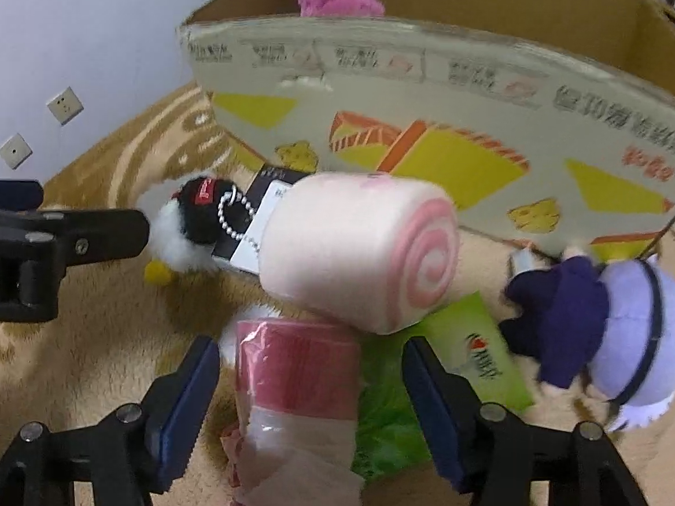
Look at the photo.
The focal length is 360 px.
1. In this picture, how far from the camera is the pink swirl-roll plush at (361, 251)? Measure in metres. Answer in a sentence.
The pink swirl-roll plush at (361, 251) is at a depth of 0.107 m.
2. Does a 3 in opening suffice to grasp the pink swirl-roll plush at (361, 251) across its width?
Yes
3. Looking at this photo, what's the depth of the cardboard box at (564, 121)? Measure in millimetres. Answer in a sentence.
The cardboard box at (564, 121) is at a depth of 93 mm.
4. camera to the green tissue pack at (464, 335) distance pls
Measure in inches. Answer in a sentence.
The green tissue pack at (464, 335) appears at a camera distance of 4.9 in.
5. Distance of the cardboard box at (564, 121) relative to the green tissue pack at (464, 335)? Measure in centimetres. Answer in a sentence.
Measured in 3D, the distance from the green tissue pack at (464, 335) to the cardboard box at (564, 121) is 8.7 cm.
